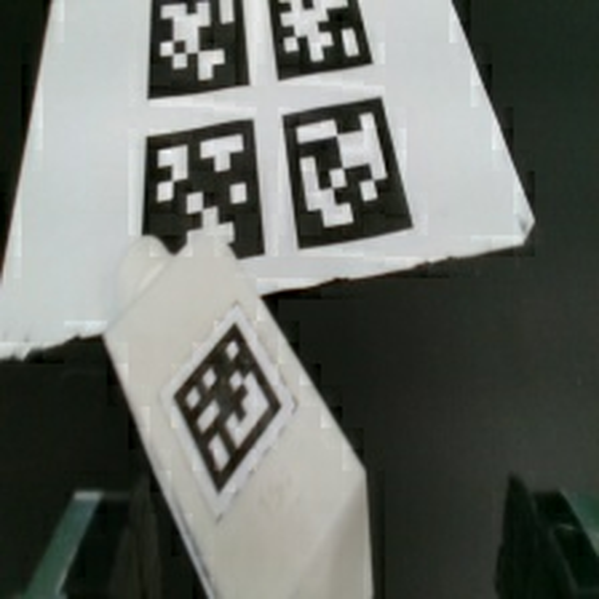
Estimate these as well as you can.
Based on this photo, what's the distance between pixel (522, 386) and pixel (228, 217)? Answer in centimetres. Write numbers in words.
twelve centimetres
What's the distance from my viewpoint to pixel (220, 180)? Answer in centimetres. Write numbers in words.
eighteen centimetres
From where the camera stands, is the marker board seen at (68, 255) or pixel (423, 490) closer?
pixel (423, 490)
depth from camera for pixel (522, 386)
Answer in centimetres. Write numbers in words.
fifteen centimetres
Depth reading at pixel (488, 159)? Answer in centimetres. Write numbers in words.
nineteen centimetres
